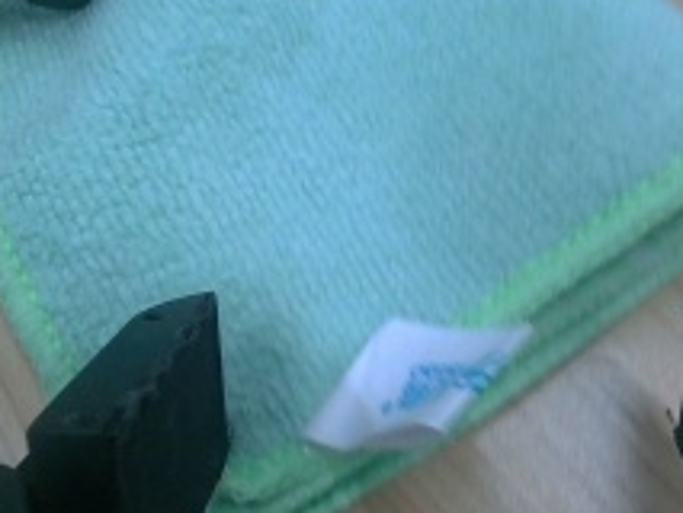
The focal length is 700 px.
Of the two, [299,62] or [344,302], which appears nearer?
[344,302]

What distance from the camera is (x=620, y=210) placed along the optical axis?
0.105 metres

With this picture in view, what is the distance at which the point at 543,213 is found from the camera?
0.358ft

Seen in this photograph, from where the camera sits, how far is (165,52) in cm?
11.7

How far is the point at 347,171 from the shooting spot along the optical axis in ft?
0.338

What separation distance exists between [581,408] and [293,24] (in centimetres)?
8.1

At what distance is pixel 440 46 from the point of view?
0.365 feet

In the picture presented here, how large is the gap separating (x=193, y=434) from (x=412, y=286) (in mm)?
35

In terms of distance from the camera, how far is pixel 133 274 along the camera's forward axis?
10.1cm

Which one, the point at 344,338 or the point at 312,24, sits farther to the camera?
the point at 312,24

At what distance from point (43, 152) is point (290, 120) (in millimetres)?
38

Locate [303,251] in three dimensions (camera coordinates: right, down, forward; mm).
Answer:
(-5, -1, 99)

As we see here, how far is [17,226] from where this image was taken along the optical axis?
0.350ft

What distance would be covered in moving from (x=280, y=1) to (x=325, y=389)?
68 millimetres

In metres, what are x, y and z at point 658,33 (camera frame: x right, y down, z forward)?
(0.054, -0.038, 0.116)

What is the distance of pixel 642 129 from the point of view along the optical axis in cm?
10.9

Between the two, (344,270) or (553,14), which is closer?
(344,270)

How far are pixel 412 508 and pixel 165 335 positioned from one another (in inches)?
2.16

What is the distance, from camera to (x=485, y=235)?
0.111 meters

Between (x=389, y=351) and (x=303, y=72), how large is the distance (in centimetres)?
4.7

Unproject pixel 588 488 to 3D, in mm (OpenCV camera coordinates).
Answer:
(40, 37, 108)
